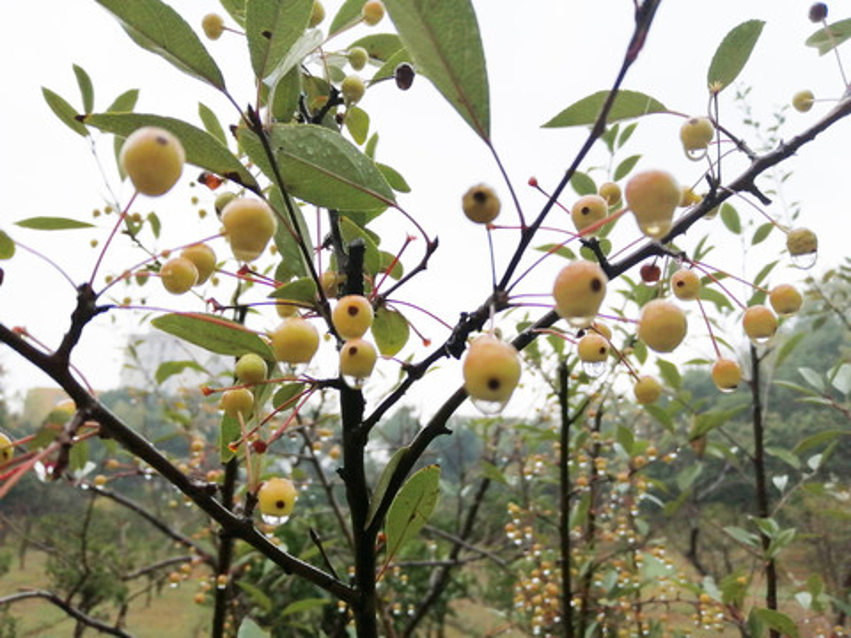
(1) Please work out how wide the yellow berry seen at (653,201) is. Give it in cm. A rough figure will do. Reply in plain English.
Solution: The yellow berry seen at (653,201) is roughly 1 centimeter across.
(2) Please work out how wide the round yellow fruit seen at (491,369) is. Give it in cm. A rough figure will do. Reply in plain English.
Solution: The round yellow fruit seen at (491,369) is roughly 1 centimeter across.
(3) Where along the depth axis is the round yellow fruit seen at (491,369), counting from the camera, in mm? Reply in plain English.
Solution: Seen from the camera, the round yellow fruit seen at (491,369) lies at a depth of 129 millimeters.
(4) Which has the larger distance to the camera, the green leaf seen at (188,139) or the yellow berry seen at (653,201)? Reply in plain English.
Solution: Between the green leaf seen at (188,139) and the yellow berry seen at (653,201), the object deeper in the scene is the green leaf.
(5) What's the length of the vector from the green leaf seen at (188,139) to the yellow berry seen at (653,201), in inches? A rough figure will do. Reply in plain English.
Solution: In the real scene, the green leaf seen at (188,139) and the yellow berry seen at (653,201) are separated by 3 inches, point to point.
